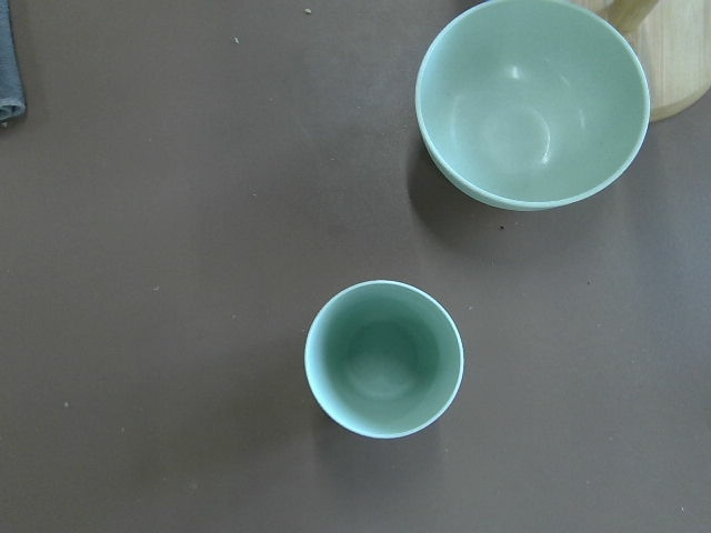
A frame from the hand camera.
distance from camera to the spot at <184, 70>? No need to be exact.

38 centimetres.

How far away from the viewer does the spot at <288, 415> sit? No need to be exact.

33 centimetres.

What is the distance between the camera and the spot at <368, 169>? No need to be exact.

36 centimetres.

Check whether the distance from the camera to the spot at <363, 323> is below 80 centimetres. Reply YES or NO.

YES.

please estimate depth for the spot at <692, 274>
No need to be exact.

33 centimetres.

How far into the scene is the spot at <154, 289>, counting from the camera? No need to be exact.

35 centimetres.

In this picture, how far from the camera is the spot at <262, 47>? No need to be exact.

38 centimetres.

